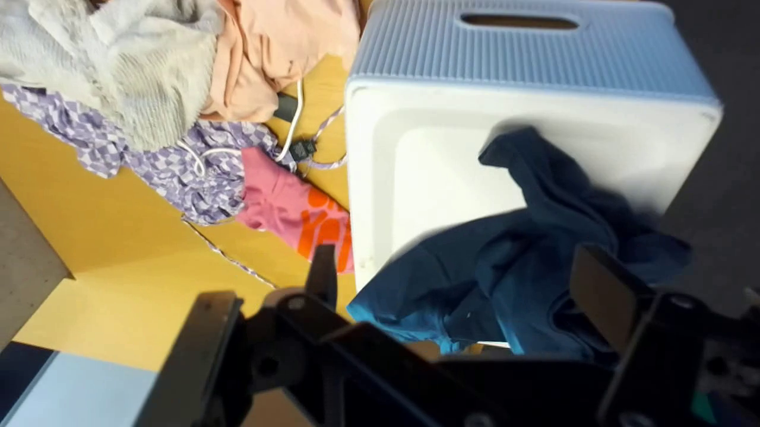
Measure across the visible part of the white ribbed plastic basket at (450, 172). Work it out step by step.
Physical size ≈ 26.9 cm
Opposite edges: (347, 147), (720, 120)
Size in the image = √((720 - 347)² + (147 - 120)²) = 374 px
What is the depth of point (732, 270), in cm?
158.2
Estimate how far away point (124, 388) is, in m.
2.63
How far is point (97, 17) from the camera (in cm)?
43.6
